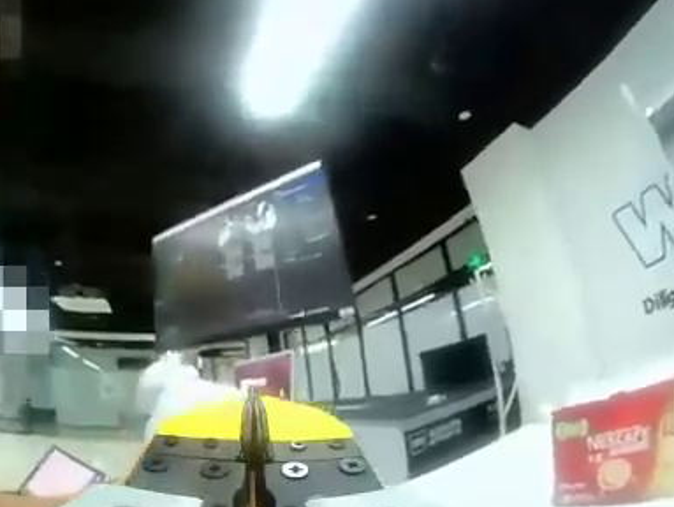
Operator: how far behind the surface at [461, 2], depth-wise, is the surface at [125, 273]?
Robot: 1.88 m.
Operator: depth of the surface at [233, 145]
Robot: 2.30 m.
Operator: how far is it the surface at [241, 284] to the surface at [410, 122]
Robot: 2.00 m.
